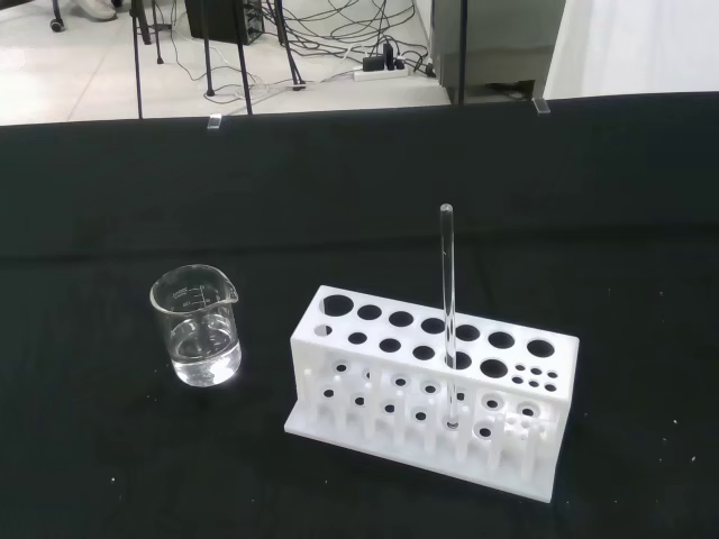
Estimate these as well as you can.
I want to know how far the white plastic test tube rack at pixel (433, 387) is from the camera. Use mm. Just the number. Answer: 547
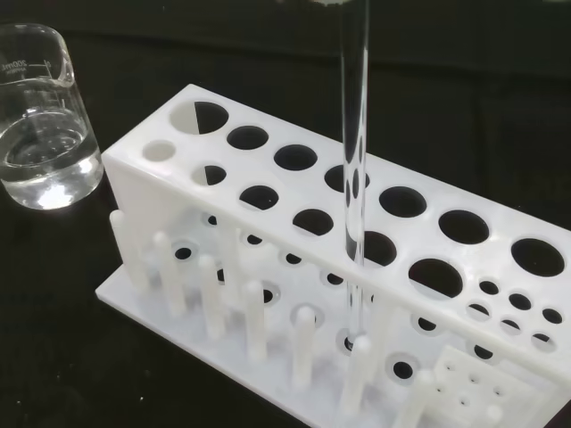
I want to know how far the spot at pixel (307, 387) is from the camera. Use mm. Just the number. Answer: 269
